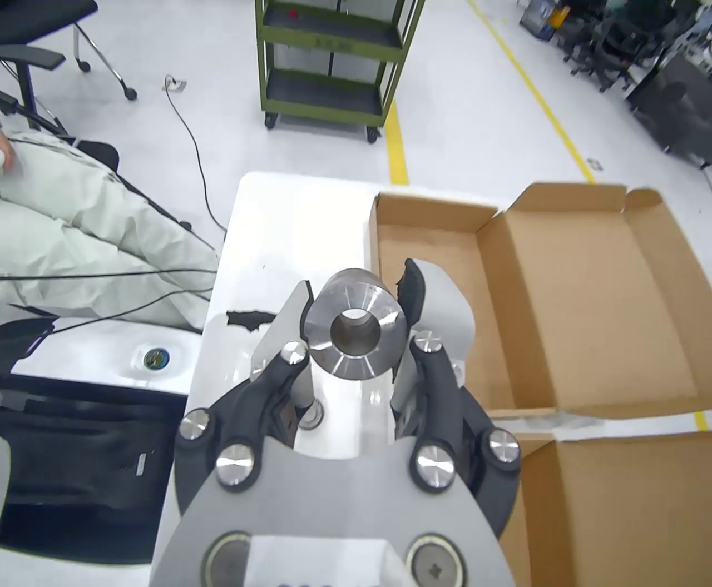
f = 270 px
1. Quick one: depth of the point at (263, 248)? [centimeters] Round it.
approx. 42 cm
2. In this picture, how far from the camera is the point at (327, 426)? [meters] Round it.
approx. 0.33 m
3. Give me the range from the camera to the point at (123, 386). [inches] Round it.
approx. 20 in
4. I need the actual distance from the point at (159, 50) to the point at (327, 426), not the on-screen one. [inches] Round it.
approx. 95 in
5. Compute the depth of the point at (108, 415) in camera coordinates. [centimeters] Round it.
approx. 57 cm
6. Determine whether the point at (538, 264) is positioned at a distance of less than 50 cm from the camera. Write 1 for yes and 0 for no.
1
